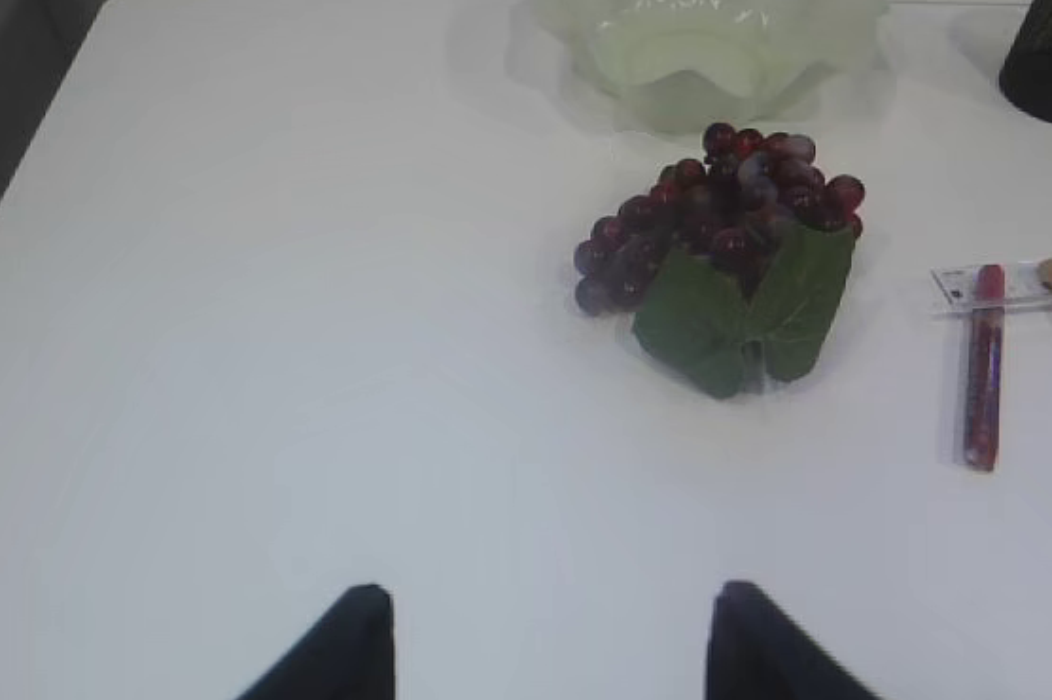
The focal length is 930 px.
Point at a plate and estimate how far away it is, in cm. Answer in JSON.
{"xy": [708, 36], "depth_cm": 63.7}
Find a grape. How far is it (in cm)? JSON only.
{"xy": [723, 214], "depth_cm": 47.6}
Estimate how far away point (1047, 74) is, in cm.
57.8
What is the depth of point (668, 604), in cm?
38.0
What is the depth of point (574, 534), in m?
0.40
